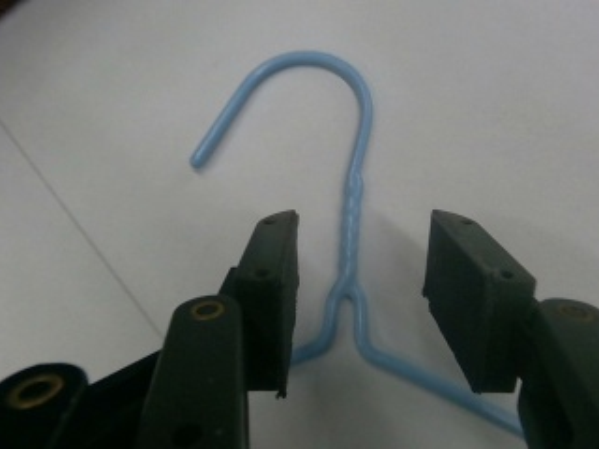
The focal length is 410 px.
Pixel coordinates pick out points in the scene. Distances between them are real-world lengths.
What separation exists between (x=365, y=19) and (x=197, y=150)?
0.076m

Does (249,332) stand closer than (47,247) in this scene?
Yes

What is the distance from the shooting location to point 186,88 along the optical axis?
0.152 meters

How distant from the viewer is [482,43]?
0.134 meters

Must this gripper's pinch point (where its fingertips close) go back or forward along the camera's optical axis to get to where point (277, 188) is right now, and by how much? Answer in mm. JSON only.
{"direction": "forward", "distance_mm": 25}

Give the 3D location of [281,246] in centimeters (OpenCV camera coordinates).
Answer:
(-0.3, 0.4, 8.2)

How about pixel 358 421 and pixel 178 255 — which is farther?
pixel 178 255

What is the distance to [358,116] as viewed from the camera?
137 millimetres

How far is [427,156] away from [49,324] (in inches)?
5.42

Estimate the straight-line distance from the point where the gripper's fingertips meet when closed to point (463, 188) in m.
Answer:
0.042

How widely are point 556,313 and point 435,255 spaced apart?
2.8 cm

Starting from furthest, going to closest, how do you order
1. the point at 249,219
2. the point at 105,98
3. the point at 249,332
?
the point at 105,98 > the point at 249,219 > the point at 249,332

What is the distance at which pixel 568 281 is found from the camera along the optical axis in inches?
4.45

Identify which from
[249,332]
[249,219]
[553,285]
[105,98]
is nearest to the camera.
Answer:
[249,332]

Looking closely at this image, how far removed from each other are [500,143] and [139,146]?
0.407 feet

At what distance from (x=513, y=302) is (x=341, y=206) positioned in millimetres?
71

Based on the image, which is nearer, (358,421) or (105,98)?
(358,421)

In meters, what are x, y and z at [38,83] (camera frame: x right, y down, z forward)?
(-0.102, -0.055, 0.165)

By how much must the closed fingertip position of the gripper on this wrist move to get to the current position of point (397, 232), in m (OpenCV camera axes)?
(0.014, -0.004, 0.014)

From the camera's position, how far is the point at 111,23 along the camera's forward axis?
165mm

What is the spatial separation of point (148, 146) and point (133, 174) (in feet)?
0.037

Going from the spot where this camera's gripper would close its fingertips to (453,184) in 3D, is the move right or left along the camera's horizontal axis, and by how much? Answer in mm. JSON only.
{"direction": "right", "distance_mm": 32}

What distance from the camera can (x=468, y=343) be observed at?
0.074 meters

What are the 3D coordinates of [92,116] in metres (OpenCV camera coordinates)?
(-0.077, -0.040, 0.157)

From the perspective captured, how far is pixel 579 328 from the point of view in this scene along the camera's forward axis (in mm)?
60

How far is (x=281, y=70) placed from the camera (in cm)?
14.6

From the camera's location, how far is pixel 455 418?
111 mm
